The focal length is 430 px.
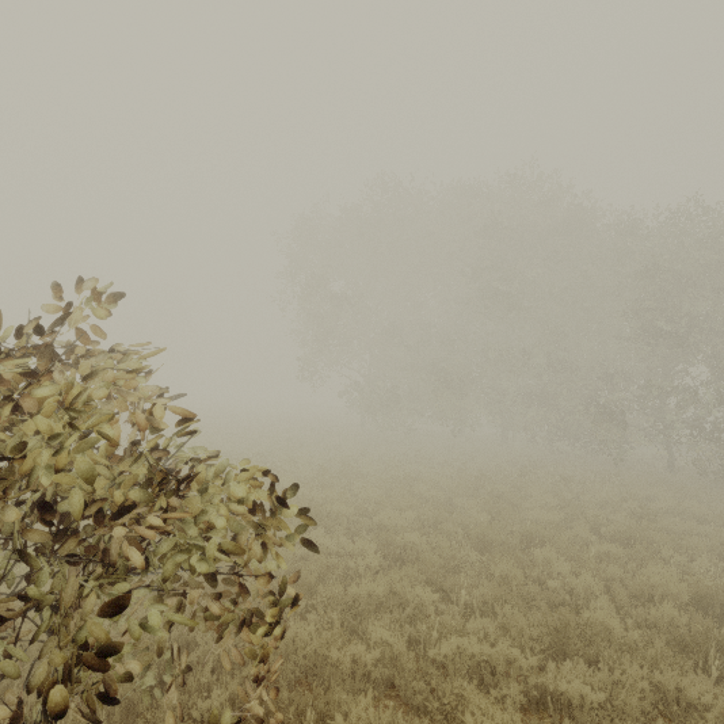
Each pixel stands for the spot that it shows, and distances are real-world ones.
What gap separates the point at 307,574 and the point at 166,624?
11.6 feet

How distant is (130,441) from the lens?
3200 millimetres

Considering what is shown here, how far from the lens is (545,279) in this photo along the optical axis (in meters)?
22.6

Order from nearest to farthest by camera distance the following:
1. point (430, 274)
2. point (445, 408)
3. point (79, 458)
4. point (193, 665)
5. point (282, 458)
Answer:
point (79, 458) → point (193, 665) → point (282, 458) → point (445, 408) → point (430, 274)

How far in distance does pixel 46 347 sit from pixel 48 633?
7.13 ft

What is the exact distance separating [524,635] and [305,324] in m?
30.6

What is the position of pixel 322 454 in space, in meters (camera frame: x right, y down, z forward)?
(-1.83, 4.11, 19.37)

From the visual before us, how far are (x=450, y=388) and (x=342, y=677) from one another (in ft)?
64.4

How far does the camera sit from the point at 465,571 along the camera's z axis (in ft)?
27.2

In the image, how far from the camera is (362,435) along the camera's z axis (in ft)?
89.1

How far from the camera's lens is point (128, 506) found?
2.77m

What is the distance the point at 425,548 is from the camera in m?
8.50

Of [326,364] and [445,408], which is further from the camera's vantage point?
[326,364]

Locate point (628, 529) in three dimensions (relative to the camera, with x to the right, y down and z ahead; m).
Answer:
(5.98, 3.76, 10.30)

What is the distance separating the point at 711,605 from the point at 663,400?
16.1 metres

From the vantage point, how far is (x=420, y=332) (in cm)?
2989

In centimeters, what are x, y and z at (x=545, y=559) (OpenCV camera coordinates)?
(374, 404, 928)

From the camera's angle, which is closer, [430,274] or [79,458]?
[79,458]

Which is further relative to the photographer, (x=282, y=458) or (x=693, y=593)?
(x=282, y=458)

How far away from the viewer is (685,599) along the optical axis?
7058 mm

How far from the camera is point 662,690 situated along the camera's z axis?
5101 mm

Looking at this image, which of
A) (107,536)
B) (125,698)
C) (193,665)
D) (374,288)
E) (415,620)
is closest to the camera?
(107,536)

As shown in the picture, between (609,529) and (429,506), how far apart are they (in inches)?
161
